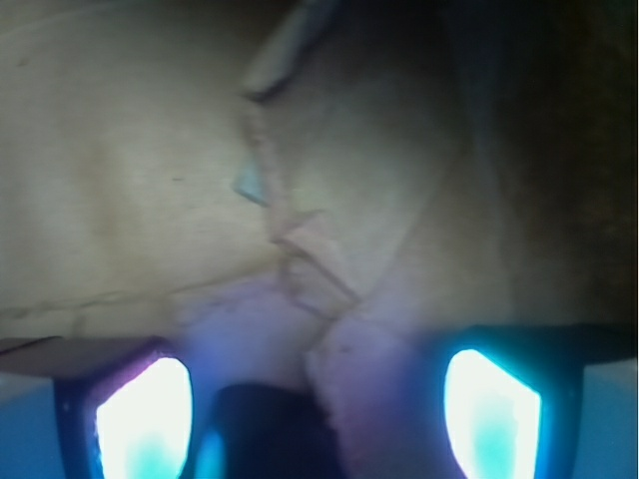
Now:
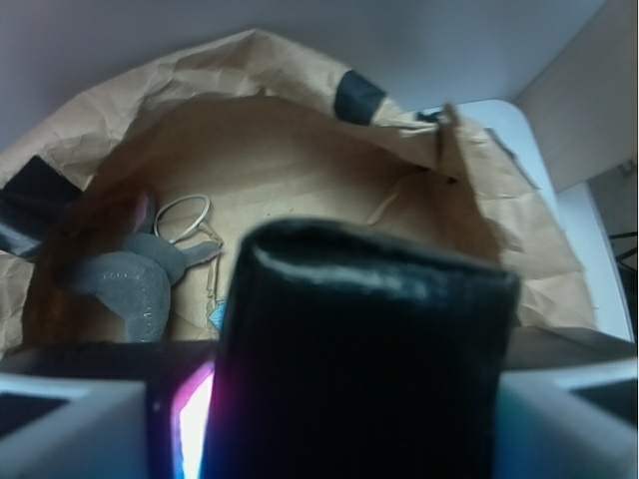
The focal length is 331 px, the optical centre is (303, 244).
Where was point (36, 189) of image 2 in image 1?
out of view
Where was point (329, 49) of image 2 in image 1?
out of view
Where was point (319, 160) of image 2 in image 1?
out of view
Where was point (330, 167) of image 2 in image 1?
out of view
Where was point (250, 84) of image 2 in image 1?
out of view
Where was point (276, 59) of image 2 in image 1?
out of view
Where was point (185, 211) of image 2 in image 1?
out of view
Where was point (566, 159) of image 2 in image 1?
out of view
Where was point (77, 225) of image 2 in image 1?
out of view
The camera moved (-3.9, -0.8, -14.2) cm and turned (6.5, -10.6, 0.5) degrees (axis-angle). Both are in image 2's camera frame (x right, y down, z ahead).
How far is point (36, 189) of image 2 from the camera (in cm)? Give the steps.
In image 1: out of view, so can't triangulate
Depth by eye ≈ 11.8 cm
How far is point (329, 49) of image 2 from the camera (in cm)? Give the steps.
In image 1: out of view, so can't triangulate
Depth by eye ≈ 15.4 cm
